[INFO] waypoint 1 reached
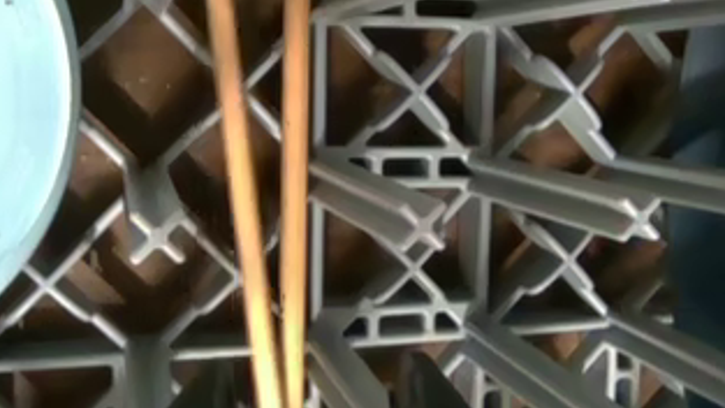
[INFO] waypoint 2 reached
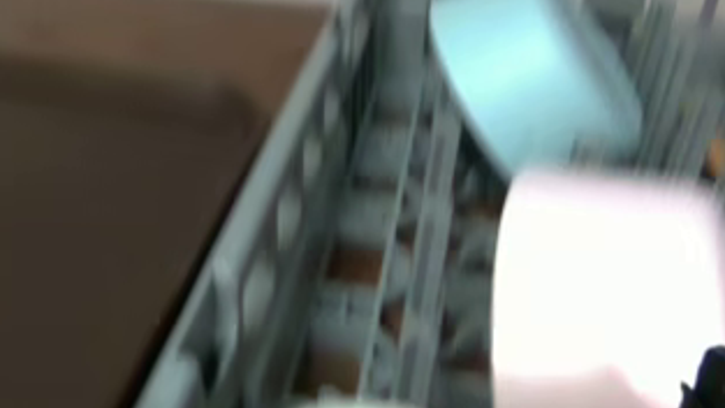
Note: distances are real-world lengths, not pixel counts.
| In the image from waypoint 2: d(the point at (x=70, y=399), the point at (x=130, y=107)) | 22.2 cm |
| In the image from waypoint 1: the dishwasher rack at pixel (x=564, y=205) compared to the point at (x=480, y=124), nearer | the dishwasher rack at pixel (x=564, y=205) |
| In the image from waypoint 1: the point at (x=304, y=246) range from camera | 21.4 cm |
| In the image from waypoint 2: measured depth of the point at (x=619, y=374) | 16.9 cm |
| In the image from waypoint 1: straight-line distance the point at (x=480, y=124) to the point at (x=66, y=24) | 13.4 cm |
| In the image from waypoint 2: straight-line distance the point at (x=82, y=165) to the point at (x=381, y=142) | 16.6 cm |
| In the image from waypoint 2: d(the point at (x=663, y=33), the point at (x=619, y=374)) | 34.6 cm |
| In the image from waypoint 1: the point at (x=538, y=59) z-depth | 23.9 cm |
